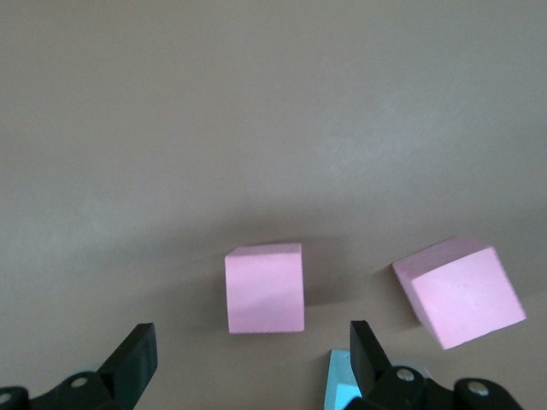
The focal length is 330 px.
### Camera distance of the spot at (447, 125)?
29.1 centimetres

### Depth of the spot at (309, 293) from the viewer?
31.4 centimetres

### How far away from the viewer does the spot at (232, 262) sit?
25.9 centimetres

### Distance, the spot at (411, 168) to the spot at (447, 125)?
4.8 centimetres

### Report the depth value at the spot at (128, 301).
33.4 centimetres

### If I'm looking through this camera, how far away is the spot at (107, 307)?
33.7 centimetres

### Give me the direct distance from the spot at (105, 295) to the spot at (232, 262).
16.7 centimetres

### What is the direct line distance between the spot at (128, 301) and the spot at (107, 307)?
2.5 centimetres

